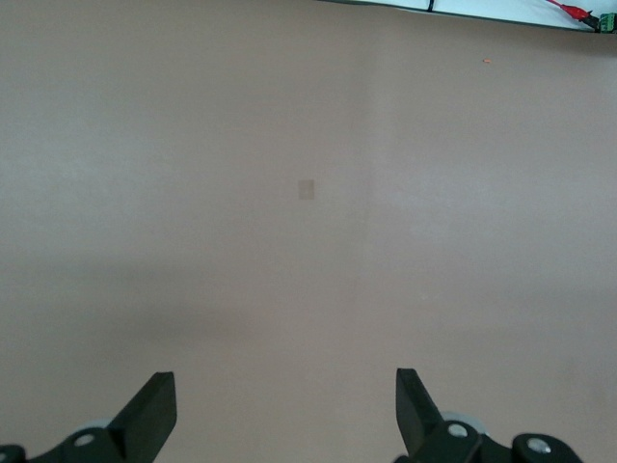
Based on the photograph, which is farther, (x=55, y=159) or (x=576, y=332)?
(x=576, y=332)

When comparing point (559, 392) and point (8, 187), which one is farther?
point (559, 392)

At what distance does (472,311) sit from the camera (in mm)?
583

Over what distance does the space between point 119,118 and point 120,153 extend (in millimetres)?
52

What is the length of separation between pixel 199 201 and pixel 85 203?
165mm

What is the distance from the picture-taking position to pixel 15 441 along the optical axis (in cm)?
54.8

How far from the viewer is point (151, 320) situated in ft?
1.820

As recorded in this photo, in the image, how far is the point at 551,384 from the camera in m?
0.595

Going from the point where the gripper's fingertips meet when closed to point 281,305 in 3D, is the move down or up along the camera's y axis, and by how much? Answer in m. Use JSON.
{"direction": "down", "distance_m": 0.043}

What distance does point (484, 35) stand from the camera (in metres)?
0.568

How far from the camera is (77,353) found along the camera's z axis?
55.0 centimetres

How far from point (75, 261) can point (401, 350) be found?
507 mm

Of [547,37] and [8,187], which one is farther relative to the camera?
[547,37]

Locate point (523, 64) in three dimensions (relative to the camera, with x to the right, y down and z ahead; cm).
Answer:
(32.8, -26.6, 57.4)

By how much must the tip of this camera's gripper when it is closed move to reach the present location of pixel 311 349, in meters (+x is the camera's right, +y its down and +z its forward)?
(0.011, 0.112, 0.406)

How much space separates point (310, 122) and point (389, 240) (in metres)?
0.214

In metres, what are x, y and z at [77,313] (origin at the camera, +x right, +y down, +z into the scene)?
(-0.346, 0.114, 0.548)

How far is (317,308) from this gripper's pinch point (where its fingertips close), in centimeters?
40.8

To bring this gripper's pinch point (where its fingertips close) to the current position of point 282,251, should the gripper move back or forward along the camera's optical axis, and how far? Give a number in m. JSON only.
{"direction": "forward", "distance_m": 0.398}

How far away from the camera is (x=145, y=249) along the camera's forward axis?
0.550 metres

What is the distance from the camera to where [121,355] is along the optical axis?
0.554m

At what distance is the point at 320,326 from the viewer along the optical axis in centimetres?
57.0

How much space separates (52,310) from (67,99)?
30.8 cm

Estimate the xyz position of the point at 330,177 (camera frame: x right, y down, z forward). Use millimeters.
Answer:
(28, -88, 562)

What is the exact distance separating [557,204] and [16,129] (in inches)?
32.33
